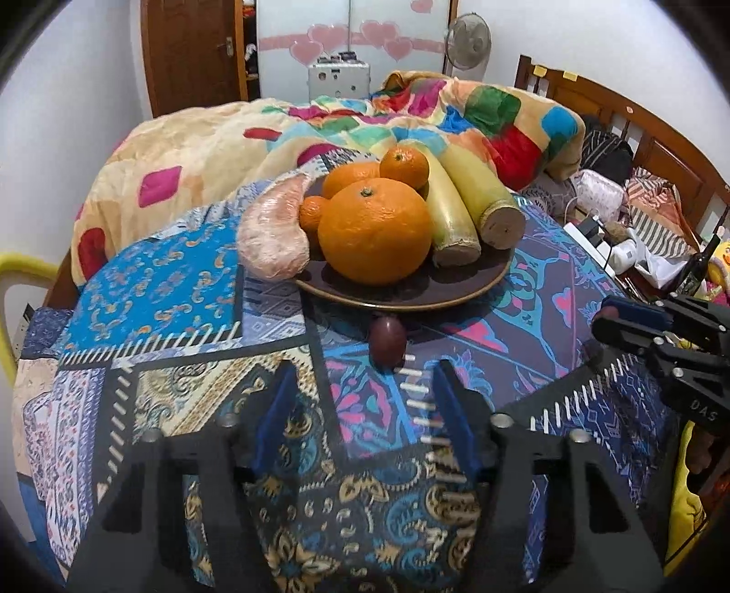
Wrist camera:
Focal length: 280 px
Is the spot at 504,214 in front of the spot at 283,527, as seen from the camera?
No.
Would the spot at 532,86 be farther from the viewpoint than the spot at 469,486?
Yes.
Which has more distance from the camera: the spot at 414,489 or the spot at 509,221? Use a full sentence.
In terms of distance to the camera, between the spot at 509,221 and the spot at 414,489 the larger belongs to the spot at 509,221.
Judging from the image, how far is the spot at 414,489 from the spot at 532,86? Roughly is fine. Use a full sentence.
The 3D distance between the spot at 414,489 and the spot at 532,86 comes to 1800 mm.
